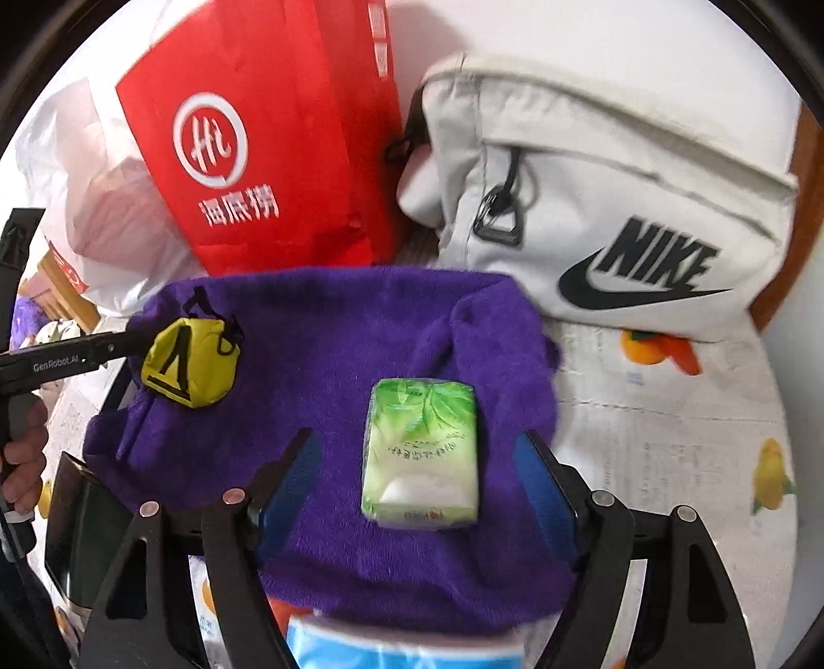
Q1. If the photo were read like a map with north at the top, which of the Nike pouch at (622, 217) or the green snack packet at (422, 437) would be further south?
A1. The green snack packet.

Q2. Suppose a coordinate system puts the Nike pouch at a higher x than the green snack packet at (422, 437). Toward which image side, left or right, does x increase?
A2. Right.

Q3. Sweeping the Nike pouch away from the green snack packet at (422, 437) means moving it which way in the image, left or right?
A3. Right.

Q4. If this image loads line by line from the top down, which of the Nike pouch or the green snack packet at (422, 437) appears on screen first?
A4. The Nike pouch.

